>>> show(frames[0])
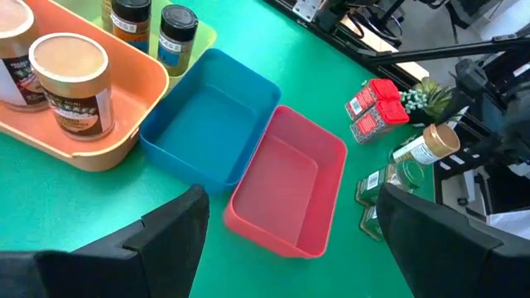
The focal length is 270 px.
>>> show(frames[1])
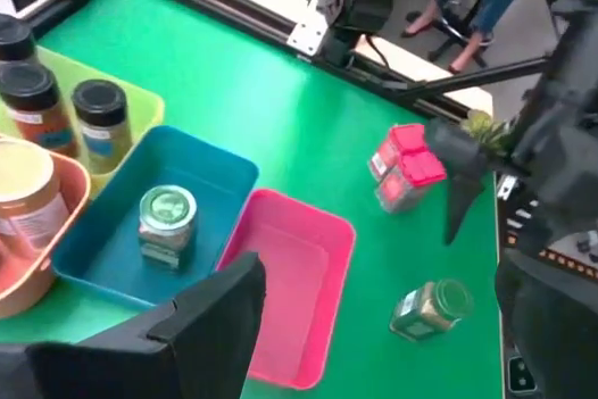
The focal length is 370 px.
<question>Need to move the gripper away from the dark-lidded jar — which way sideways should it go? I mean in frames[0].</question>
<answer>right</answer>
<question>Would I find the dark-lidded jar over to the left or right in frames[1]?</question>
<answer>right</answer>
